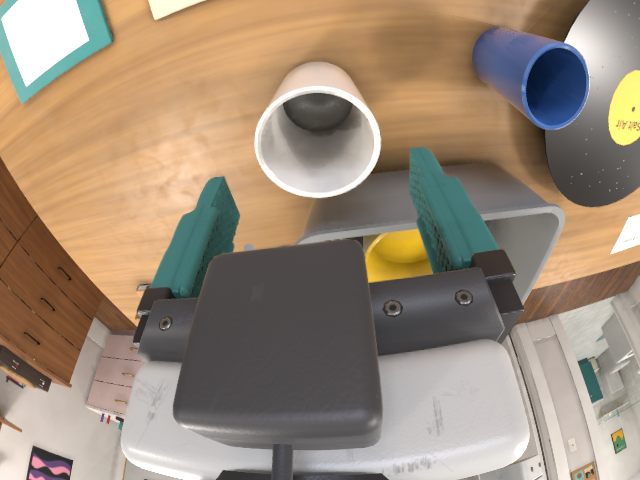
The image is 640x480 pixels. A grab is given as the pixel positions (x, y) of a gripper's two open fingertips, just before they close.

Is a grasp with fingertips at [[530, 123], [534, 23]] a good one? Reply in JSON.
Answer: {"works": true}

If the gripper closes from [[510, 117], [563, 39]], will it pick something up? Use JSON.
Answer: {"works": true}

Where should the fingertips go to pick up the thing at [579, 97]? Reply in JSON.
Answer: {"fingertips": [[515, 122], [552, 27]]}

